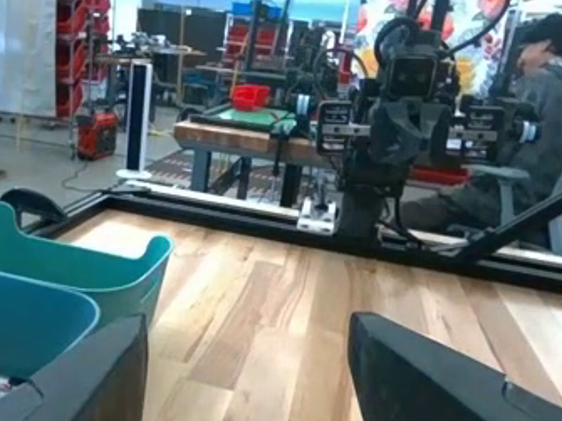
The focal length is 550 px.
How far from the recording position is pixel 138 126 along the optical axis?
16.306ft

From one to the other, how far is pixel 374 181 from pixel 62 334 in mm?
484

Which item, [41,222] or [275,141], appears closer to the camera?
[41,222]

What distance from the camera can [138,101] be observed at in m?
4.863

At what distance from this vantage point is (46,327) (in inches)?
13.68

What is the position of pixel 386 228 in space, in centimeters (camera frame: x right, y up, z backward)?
(14.8, -2.7, -80.5)

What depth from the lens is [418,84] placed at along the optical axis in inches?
22.87

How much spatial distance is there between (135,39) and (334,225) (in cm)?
459.9

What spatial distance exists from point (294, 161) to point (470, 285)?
47.08 inches

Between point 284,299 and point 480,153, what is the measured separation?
0.244 m

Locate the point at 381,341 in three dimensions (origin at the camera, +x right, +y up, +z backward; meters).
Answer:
(0.017, -0.022, -0.094)

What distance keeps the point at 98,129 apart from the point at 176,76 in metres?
1.048

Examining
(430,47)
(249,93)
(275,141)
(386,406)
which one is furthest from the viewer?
(249,93)

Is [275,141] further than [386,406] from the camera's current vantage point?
Yes

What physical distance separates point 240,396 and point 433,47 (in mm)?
408

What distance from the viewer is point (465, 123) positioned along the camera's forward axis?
0.579 meters

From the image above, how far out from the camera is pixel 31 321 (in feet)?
1.143

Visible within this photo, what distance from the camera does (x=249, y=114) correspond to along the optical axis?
221.5 cm

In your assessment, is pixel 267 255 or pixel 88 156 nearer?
pixel 267 255

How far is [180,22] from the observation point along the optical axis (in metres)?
4.654

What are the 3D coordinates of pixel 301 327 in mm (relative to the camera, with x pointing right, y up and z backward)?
(18, -112, -520)

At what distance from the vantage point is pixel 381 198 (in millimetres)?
745

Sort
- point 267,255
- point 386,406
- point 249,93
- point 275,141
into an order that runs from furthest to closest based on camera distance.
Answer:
1. point 249,93
2. point 275,141
3. point 267,255
4. point 386,406
